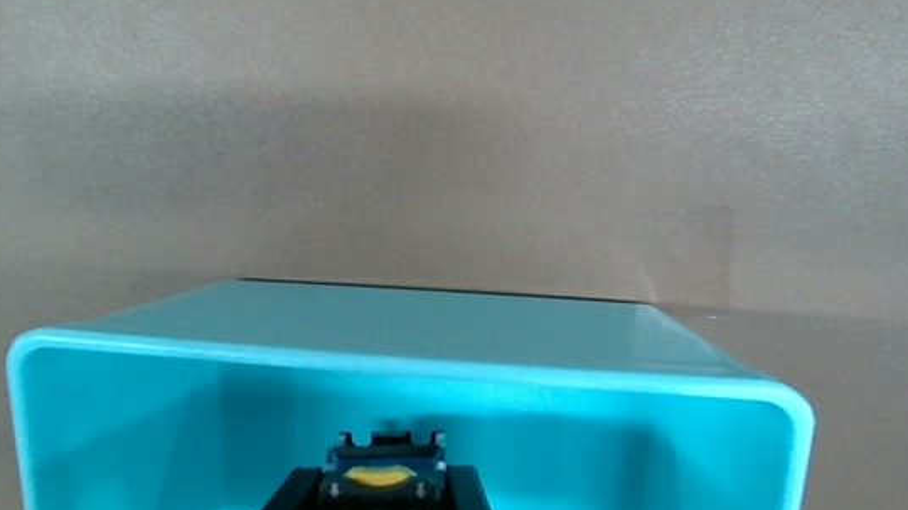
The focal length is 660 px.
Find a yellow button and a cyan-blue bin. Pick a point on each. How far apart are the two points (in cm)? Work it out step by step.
Yellow button: pixel (376, 477), depth ≈ 14.5 cm
Cyan-blue bin: pixel (612, 433), depth ≈ 18.5 cm
Offset in the image plane ≈ 6.4 cm
Depth offset = 18.5 - 14.5 = 4.0 cm
Total distance = sqrt(offset in the image plane^2 + depth offset^2) = sqrt(6.4^2 + 4.0^2) = 7.5 cm
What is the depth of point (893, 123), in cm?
16.0
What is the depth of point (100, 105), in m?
0.183
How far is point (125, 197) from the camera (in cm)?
18.7
